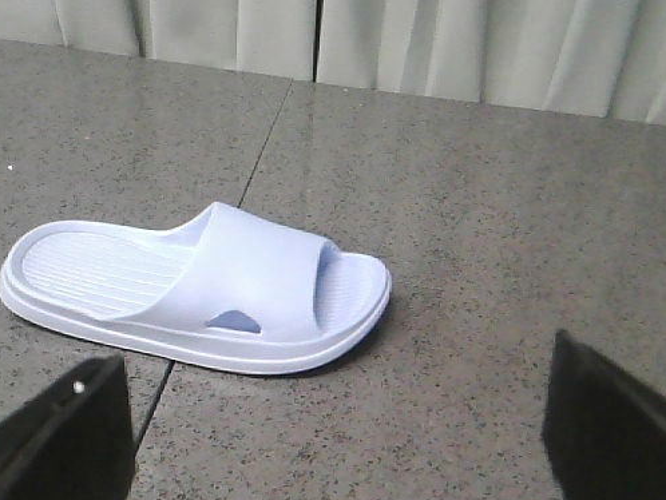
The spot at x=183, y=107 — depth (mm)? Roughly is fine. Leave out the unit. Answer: 659
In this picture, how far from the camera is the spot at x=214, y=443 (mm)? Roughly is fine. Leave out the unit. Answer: 348
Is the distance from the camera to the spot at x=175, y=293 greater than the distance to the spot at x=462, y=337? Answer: nope
